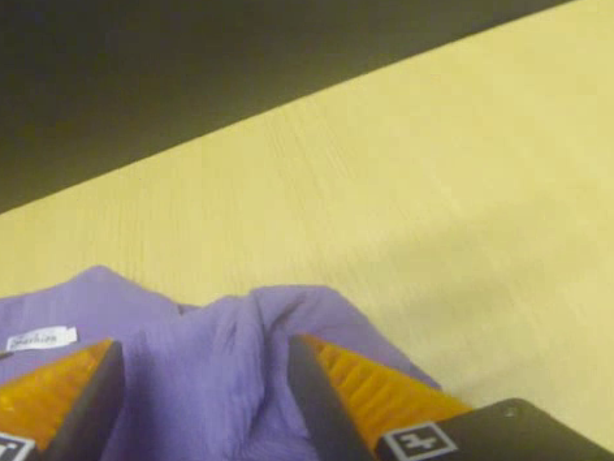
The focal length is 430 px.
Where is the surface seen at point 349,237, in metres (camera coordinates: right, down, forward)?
(0.022, 0.005, 0.220)

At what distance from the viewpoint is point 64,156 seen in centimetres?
28.9

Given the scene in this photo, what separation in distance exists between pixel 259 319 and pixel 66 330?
0.116 meters

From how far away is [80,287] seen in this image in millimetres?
214

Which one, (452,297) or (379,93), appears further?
(379,93)

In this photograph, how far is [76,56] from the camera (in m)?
0.221

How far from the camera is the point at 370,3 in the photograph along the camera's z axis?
0.812 feet

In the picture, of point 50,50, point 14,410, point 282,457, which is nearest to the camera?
point 14,410

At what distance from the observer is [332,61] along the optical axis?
282 mm

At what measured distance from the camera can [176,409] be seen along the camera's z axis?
0.521 ft

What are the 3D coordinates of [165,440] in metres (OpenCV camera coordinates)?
(-0.051, 0.104, 0.150)

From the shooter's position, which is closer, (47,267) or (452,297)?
(452,297)

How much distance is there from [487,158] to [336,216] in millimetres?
98

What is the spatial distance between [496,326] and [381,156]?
133 mm

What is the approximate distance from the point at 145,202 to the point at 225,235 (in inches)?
3.02

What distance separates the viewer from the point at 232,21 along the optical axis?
0.766 ft

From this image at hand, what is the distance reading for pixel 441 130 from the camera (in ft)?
0.822

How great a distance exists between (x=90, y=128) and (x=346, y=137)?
18.8 cm

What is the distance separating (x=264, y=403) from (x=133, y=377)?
0.059 m

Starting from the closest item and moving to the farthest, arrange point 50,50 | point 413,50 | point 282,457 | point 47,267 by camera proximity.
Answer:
point 282,457 → point 50,50 → point 47,267 → point 413,50

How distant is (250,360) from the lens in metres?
0.165

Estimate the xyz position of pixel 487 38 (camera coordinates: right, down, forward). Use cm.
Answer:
(16.1, -16.7, 29.5)

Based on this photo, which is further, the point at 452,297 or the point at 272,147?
the point at 272,147
